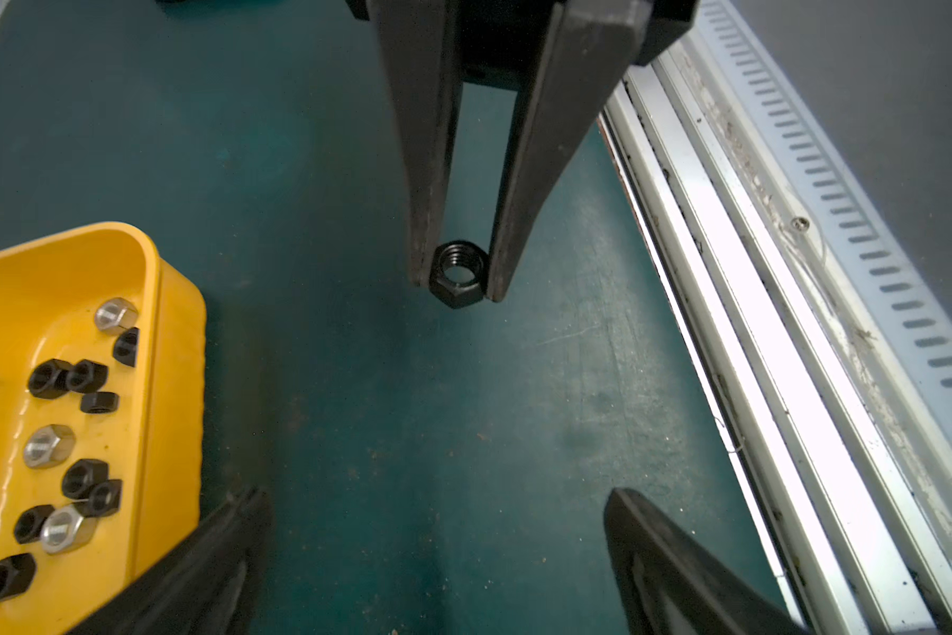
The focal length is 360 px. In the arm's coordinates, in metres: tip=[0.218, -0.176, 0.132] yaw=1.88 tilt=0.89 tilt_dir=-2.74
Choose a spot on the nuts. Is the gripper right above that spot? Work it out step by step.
Nuts: at (83, 478)
Going straight down, the gripper lands at: (463, 490)
Error right in the picture ~ -0.247 m
Error up in the picture ~ 0.006 m
Picture right, in the arm's axes = (cos(yaw), sin(yaw)) = (cos(1.88), sin(1.88)) = (-0.304, 0.953)
Picture up, in the arm's axes = (-sin(yaw), cos(yaw)) = (-0.953, -0.304)
Move = error right * picture right + error up * picture up = -0.247 * (-0.304, 0.953) + 0.006 * (-0.953, -0.304) = (0.069, -0.237) m
Goal = tip + move = (0.218, -0.176) + (0.069, -0.237) = (0.287, -0.413) m
Distance to move = sqrt(0.069**2 + (-0.237)**2) = 0.247 m
Lined up (within 0.02 m)? 0.247 >= 0.02, so no
